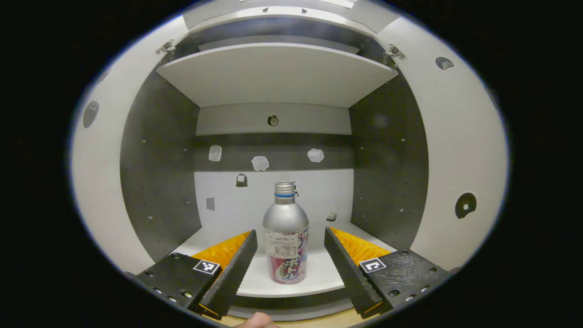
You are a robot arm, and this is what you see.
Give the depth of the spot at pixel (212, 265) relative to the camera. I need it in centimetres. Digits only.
6.5
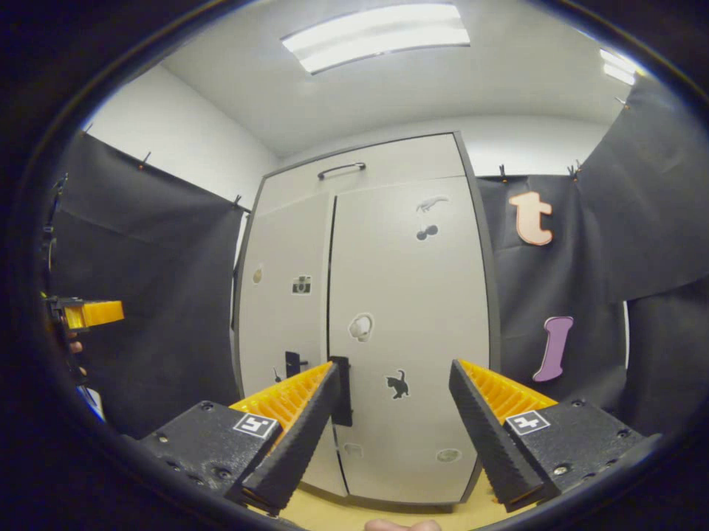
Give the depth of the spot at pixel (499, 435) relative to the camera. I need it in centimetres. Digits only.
5.3
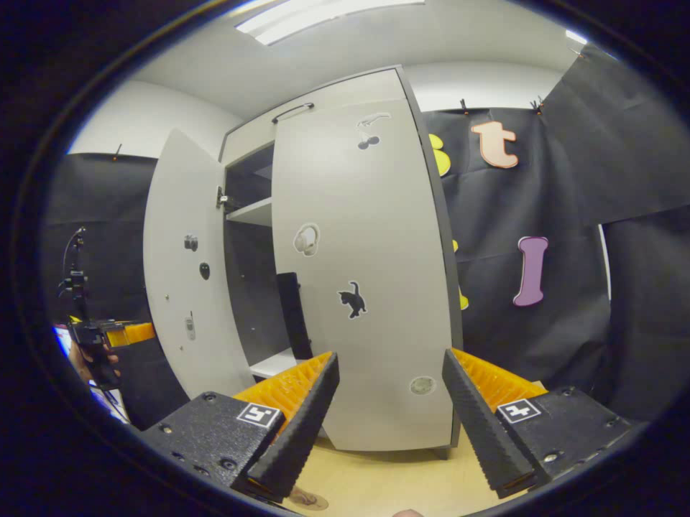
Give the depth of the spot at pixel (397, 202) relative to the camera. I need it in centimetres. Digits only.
31.8
